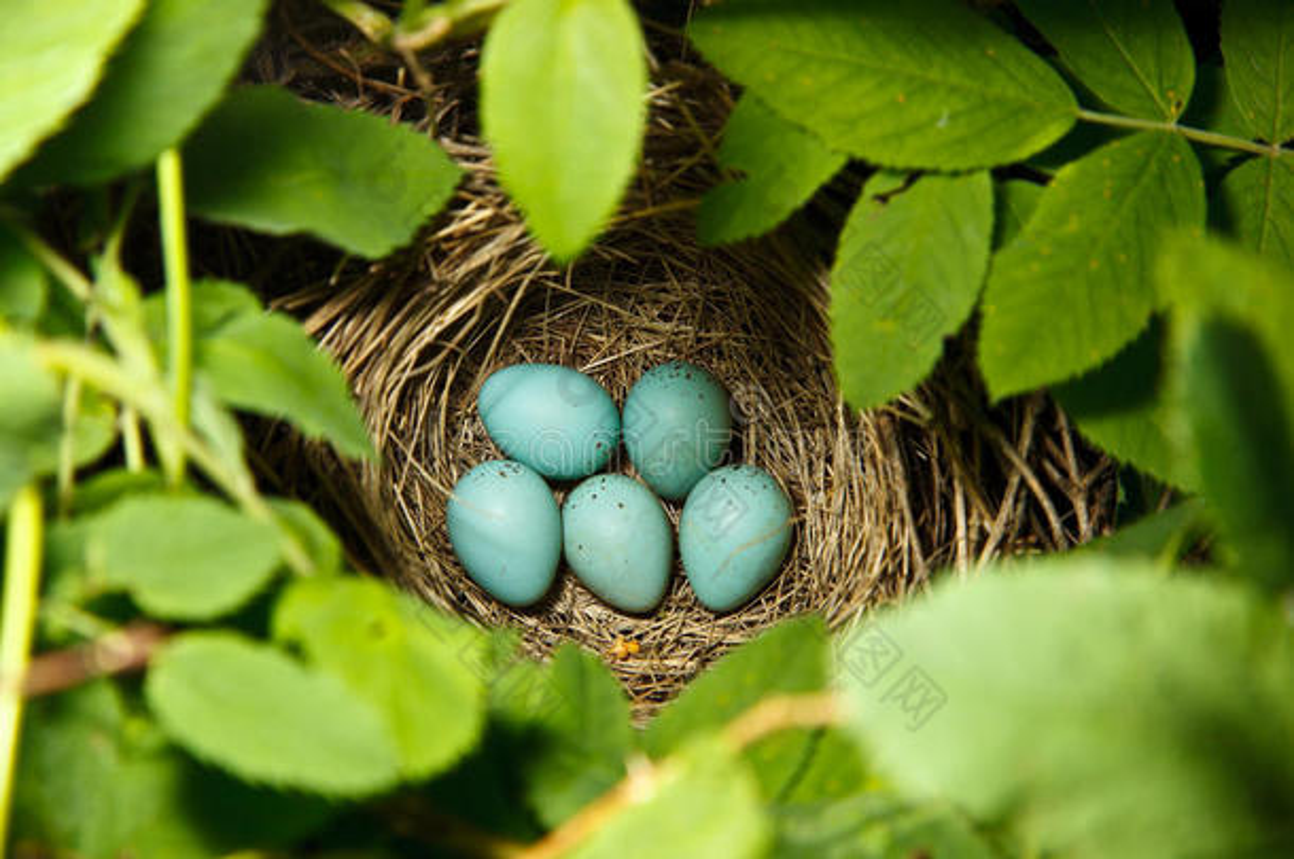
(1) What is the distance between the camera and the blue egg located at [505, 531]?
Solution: 22.4 cm from the camera.
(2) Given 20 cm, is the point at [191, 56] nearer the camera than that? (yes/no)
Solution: yes
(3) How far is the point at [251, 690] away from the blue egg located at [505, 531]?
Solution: Estimated: 12.1 cm.
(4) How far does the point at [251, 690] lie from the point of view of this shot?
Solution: Estimated at 10.4 cm.
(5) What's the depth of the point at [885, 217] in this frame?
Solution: Roughly 15.2 cm from the viewpoint.
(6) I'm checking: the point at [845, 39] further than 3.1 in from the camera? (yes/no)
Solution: yes
